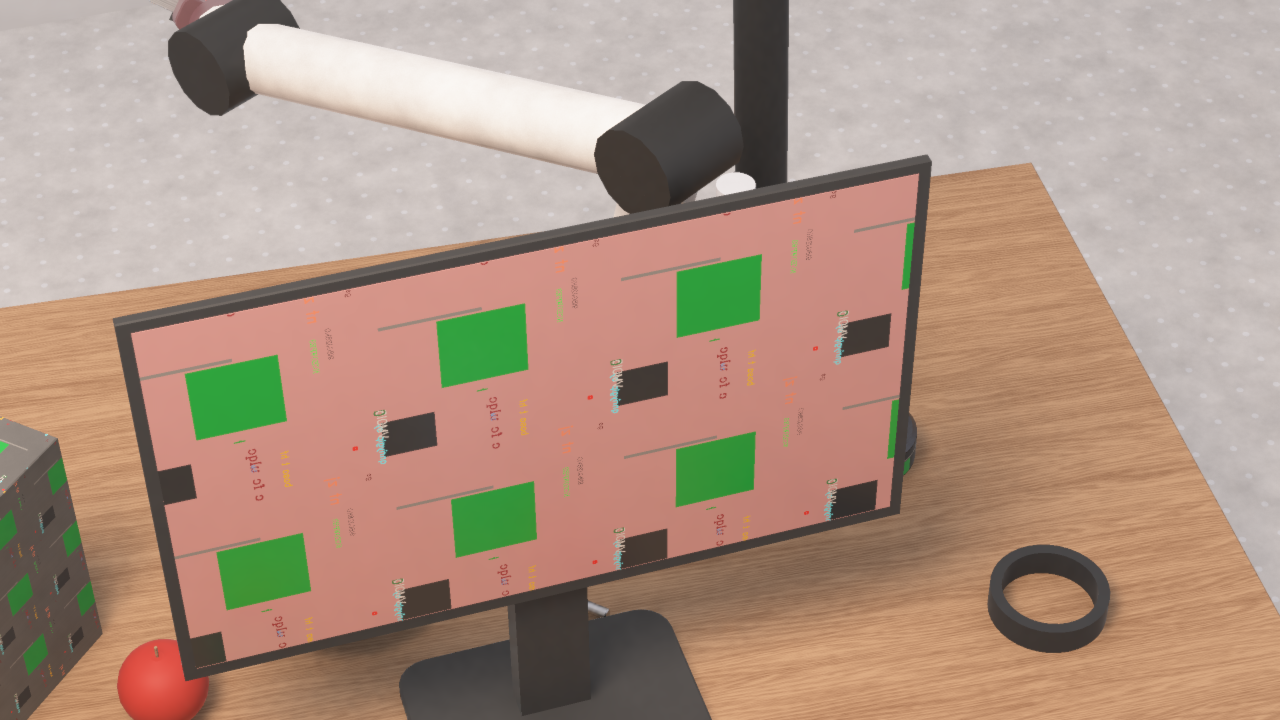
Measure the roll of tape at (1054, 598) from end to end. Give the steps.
True size: about 9.3 cm
Opposite edges: (989, 590), (1108, 606)
Apparent size = sqrt((1108 - 989)^2 + (606 - 590)^2) = 120 px
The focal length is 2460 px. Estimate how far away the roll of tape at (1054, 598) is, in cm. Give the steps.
Depth = focal length * true size / apparent size = 2460 * 9.3 / 120 = 190.7 cm
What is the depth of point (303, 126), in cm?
381.5
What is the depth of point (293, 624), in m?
1.71
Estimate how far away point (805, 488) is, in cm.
178.3
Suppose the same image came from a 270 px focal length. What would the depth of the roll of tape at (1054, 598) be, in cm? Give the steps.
Depth = focal length * true size / apparent size = 270 * 9.3 / 120 = 20.9 cm
